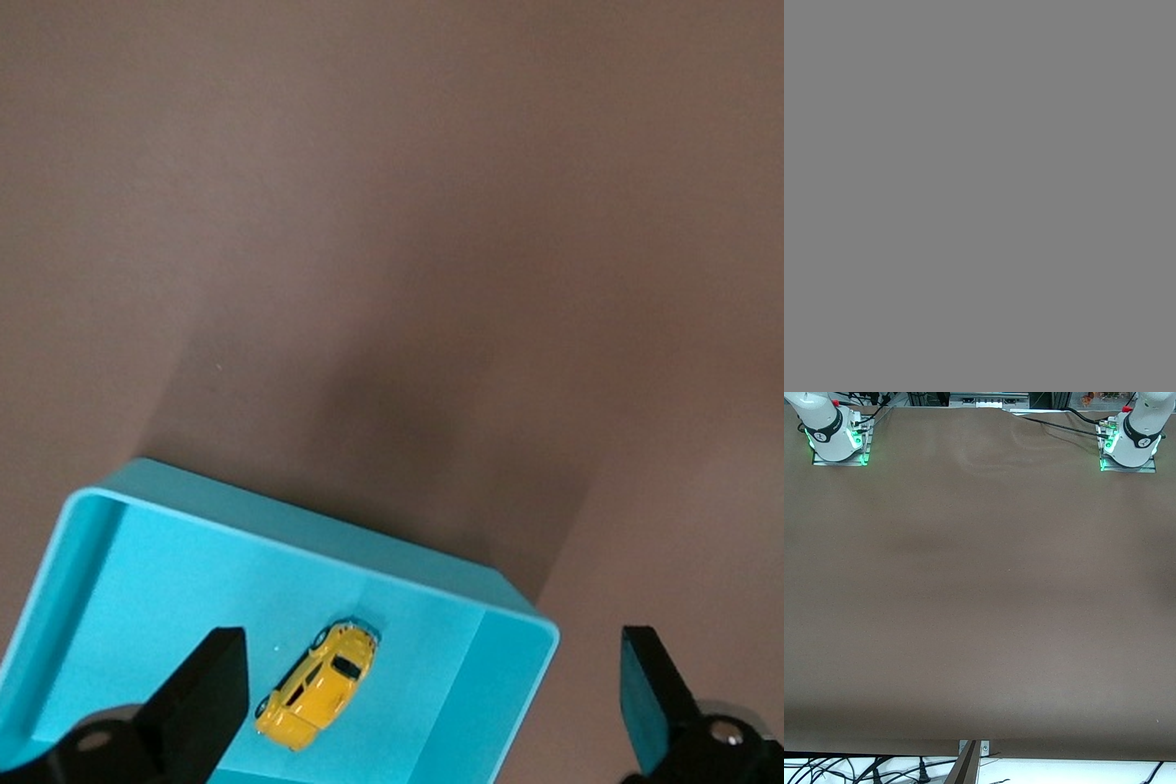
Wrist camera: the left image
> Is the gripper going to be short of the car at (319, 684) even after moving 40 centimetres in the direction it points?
nope
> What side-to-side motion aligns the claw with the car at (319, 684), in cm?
left by 10.5 centimetres
